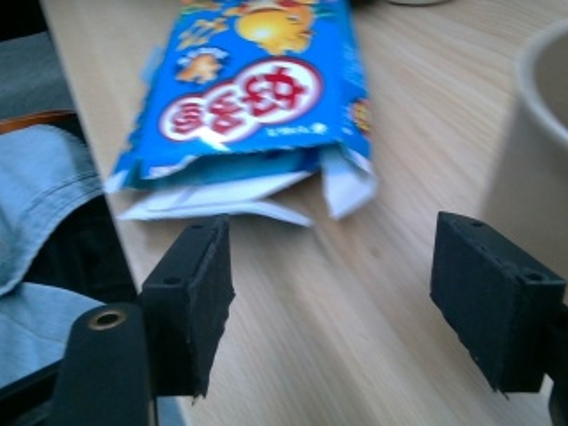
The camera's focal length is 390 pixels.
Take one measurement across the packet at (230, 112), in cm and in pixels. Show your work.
Physical size ≈ 10.9 cm
Opposite edges: (141, 112), (368, 112)
Size in the image = 368 - 141 = 227 px
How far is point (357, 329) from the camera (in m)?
0.149
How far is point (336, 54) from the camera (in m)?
0.187
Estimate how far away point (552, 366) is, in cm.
7.0
